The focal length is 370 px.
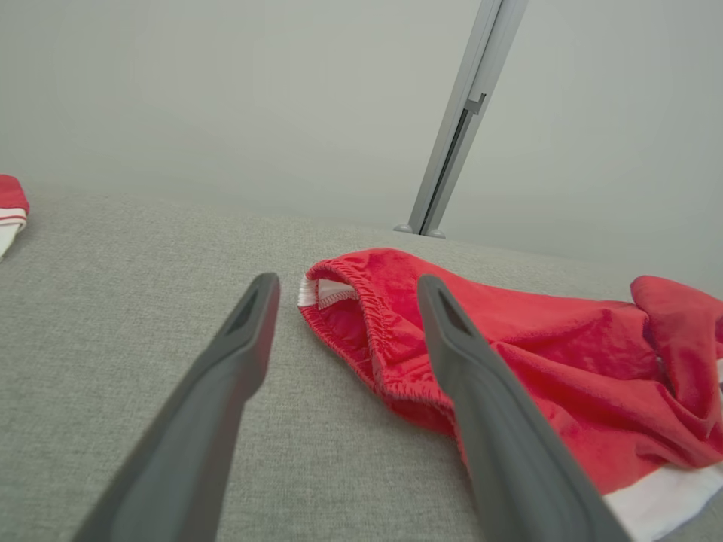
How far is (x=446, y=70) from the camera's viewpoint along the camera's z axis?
0.588 m

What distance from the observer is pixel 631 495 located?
193mm

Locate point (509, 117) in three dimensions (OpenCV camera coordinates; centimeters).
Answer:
(26.1, -27.1, 63.7)

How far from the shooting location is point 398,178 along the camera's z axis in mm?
685

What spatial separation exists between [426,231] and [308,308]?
56.4 cm

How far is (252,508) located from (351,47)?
60.4cm

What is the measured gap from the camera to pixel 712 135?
670 mm

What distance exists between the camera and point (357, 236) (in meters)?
0.375

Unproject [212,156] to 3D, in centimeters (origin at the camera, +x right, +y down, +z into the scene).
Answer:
(-26.1, -20.2, 63.7)

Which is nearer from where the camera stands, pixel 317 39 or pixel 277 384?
pixel 277 384

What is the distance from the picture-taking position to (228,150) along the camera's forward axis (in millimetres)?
632

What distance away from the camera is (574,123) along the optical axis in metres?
0.647

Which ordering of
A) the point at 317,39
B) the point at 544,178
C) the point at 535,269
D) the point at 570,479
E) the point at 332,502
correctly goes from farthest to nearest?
the point at 544,178 → the point at 317,39 → the point at 535,269 → the point at 332,502 → the point at 570,479

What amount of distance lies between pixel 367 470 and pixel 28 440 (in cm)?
15.3

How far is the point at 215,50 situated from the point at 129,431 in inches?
22.54

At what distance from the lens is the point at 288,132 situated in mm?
623

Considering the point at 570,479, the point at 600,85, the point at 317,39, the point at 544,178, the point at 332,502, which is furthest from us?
the point at 544,178

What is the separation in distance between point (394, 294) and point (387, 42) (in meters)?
0.496

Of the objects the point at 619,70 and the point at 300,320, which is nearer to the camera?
the point at 300,320

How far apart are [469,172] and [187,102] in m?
0.509

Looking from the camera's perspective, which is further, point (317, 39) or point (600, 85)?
point (600, 85)

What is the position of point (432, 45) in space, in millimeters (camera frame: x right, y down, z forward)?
(112, -356, 565)

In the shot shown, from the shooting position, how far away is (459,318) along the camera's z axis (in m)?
0.088
